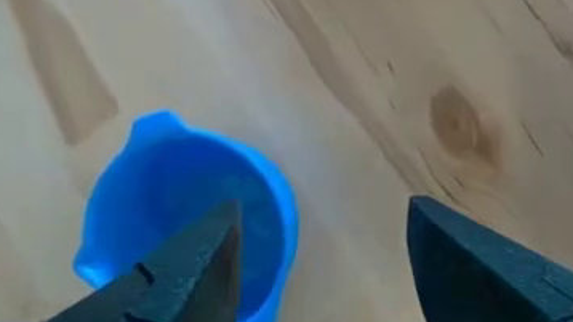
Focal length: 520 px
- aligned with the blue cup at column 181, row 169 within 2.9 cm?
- no
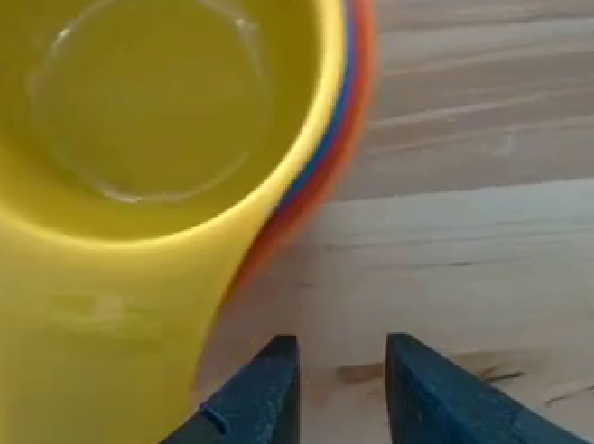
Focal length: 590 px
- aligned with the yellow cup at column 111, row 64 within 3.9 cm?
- no
